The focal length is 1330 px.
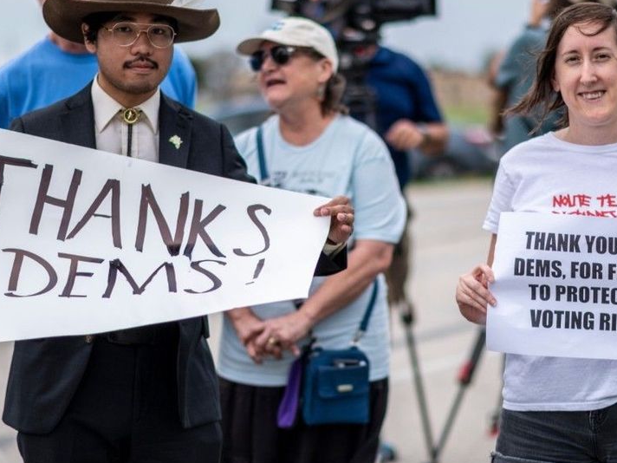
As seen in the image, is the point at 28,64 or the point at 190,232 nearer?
the point at 190,232

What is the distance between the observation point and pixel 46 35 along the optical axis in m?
4.60

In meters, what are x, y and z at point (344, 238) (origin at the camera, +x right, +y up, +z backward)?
(0.09, -0.02, -3.45)

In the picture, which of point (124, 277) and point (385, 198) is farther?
point (385, 198)

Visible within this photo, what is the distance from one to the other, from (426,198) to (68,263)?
1972 centimetres

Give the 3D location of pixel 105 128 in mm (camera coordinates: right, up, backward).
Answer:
(-513, 260, -3364)

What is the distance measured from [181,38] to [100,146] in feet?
1.25

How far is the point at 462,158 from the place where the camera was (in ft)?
86.9

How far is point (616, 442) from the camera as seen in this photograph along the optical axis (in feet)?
10.3

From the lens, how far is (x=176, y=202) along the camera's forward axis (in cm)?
335

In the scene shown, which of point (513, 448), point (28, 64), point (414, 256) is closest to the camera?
point (513, 448)

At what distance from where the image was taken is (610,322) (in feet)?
10.4

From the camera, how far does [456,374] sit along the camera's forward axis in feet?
27.3

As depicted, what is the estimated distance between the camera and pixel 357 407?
436 centimetres

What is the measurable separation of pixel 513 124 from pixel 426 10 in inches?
29.7

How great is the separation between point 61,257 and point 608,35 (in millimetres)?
1442

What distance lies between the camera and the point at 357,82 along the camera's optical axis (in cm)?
590

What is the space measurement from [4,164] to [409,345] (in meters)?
3.41

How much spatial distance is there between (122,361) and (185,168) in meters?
0.51

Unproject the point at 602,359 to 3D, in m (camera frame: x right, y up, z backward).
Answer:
(0.71, -0.31, -3.18)

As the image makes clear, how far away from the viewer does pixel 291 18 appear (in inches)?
185

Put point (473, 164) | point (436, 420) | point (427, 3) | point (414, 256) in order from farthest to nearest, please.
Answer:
point (473, 164) → point (414, 256) → point (436, 420) → point (427, 3)
